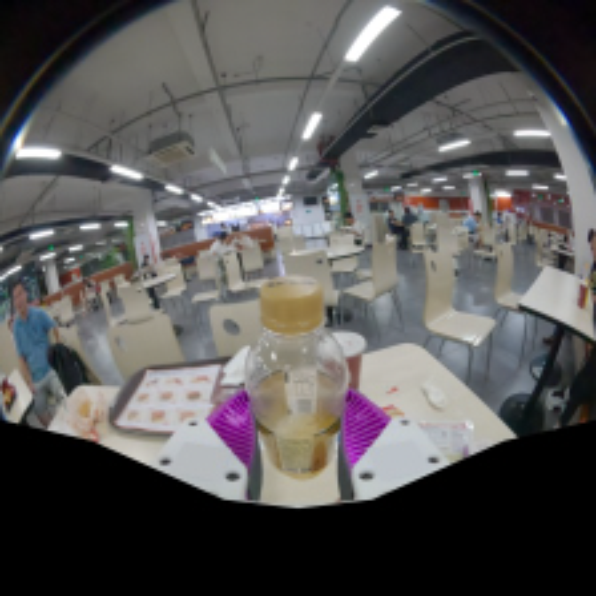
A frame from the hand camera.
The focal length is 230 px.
distance from point (238, 147) to the light-coloured table at (453, 395):
21 feet
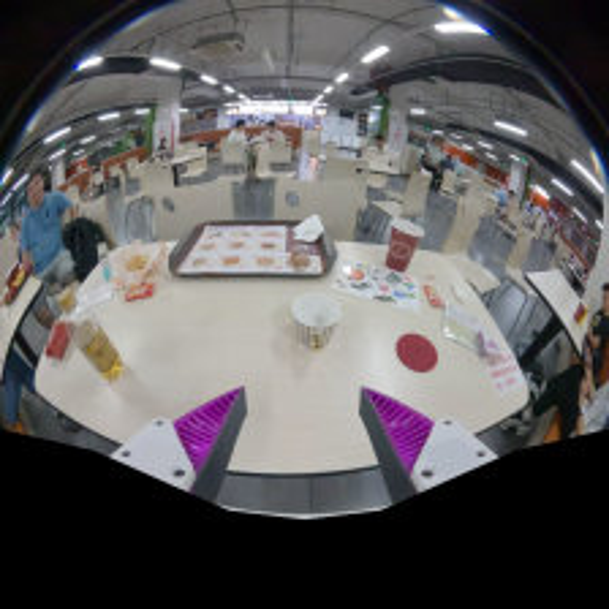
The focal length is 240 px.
distance from point (420, 420) to the flat round red disc at (417, 352):
1 foot
